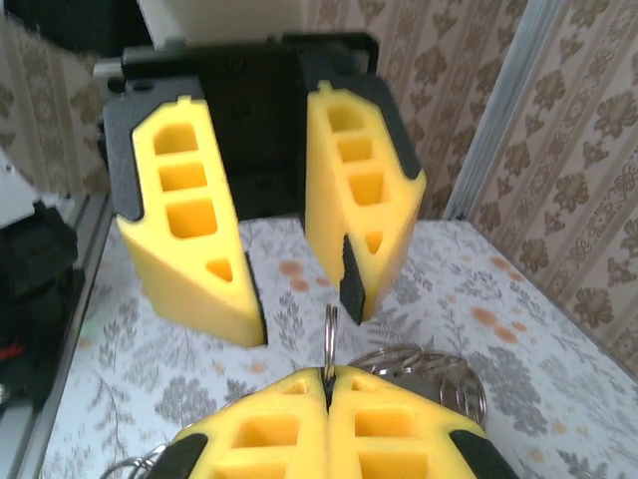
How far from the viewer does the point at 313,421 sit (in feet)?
0.218

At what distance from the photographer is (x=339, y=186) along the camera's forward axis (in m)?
0.099

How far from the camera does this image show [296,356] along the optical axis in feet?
1.534

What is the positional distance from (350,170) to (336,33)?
6.8cm

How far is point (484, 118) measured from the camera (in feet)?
2.650

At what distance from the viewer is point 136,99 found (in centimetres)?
10.5

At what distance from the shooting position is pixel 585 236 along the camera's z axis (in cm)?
64.6

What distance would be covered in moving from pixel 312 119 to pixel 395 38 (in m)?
0.659

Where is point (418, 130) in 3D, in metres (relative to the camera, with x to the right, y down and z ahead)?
(0.196, -0.222, 0.792)

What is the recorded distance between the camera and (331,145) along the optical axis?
0.104m

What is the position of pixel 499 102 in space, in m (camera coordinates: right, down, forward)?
(0.362, -0.278, 0.786)

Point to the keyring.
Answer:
(328, 334)

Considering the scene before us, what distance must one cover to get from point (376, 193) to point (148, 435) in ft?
1.200

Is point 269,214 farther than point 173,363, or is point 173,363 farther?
point 173,363

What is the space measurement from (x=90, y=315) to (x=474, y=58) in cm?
76.6

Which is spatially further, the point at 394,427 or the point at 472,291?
the point at 472,291

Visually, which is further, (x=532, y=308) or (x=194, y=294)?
(x=532, y=308)

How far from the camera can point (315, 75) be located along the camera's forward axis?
4.58 inches
